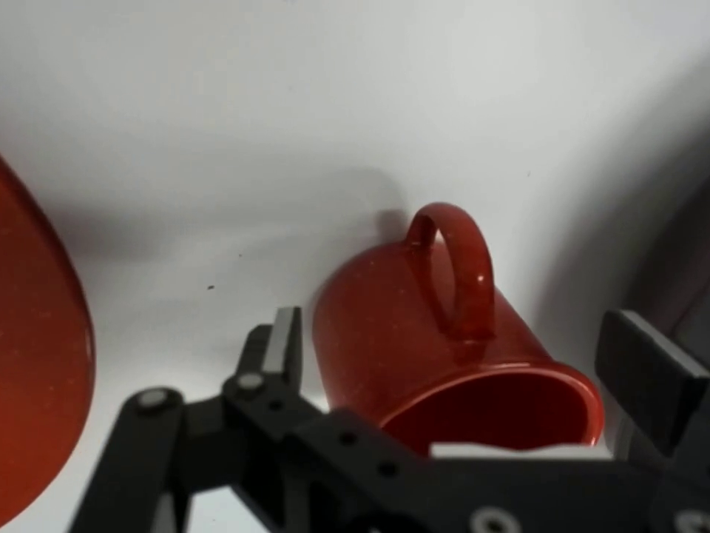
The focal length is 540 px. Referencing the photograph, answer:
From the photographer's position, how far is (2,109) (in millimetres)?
161

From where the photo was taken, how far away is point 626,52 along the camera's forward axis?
0.20m

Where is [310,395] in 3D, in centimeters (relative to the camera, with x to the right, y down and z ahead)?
(-2.0, 5.9, 24.8)

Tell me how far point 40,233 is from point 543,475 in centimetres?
15.2

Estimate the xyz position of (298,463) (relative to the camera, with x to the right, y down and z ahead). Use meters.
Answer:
(-0.010, 0.034, 0.094)

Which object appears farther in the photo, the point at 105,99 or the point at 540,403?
the point at 540,403

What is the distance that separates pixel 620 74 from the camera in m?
0.20

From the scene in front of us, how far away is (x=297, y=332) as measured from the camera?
14.4cm

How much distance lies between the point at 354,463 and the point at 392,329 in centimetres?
8.7

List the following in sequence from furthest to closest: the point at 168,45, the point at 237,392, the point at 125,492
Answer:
1. the point at 168,45
2. the point at 237,392
3. the point at 125,492

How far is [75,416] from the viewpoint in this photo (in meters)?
0.19

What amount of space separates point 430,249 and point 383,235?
0.02m

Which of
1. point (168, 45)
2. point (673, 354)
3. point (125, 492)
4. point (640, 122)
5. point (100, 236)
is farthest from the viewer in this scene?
point (640, 122)

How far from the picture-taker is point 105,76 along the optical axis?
0.533 ft

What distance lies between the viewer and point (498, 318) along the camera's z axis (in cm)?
17.0

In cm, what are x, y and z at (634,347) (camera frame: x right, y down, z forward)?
(7.4, 2.1, 14.5)

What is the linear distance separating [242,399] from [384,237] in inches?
4.62

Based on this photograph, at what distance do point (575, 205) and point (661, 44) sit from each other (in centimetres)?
6.5

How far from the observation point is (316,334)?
212 mm

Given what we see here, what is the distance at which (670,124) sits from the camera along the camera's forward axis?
0.715ft

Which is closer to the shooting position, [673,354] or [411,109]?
[673,354]

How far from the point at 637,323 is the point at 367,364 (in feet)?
0.25

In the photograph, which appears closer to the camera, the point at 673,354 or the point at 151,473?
the point at 151,473
